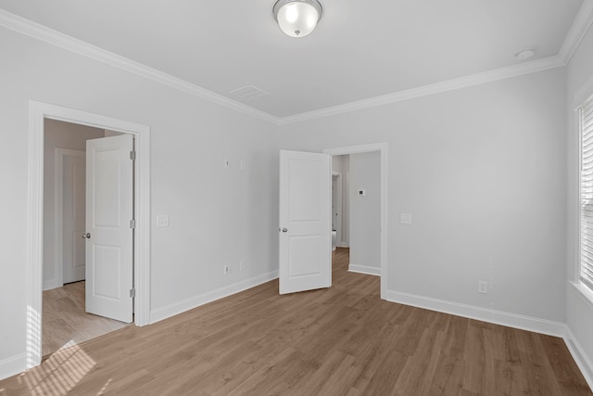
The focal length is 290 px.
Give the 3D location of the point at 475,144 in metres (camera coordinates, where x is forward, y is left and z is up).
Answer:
(3.35, -2.09, 0.63)

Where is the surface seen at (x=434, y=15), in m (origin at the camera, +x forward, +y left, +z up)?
(2.24, -1.07, 1.42)

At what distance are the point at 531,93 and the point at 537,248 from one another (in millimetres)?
1631

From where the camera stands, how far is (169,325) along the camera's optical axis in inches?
125

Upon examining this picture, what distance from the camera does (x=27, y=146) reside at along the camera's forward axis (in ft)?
7.66

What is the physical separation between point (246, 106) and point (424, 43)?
261 cm

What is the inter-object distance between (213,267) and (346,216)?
5223 millimetres

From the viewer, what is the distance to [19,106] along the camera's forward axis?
2295 mm

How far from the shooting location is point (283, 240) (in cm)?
427

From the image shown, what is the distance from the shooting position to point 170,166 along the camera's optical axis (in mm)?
3404

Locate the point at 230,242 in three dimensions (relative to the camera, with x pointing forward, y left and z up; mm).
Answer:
(4203, 969, -651)

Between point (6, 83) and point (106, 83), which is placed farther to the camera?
point (106, 83)

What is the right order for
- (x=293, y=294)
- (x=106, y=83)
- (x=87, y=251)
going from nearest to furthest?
1. (x=106, y=83)
2. (x=87, y=251)
3. (x=293, y=294)

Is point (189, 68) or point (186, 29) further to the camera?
point (189, 68)

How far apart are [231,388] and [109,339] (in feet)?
5.01

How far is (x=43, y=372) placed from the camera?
229cm

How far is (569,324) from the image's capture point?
274cm

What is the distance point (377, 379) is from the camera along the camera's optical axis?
2.21 metres

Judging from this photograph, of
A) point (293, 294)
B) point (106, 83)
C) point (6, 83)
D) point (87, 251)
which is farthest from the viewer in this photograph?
point (293, 294)

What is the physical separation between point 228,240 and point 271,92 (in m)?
2.16

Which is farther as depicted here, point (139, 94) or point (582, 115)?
point (139, 94)

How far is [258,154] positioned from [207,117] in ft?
3.67

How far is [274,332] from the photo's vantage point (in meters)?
3.00
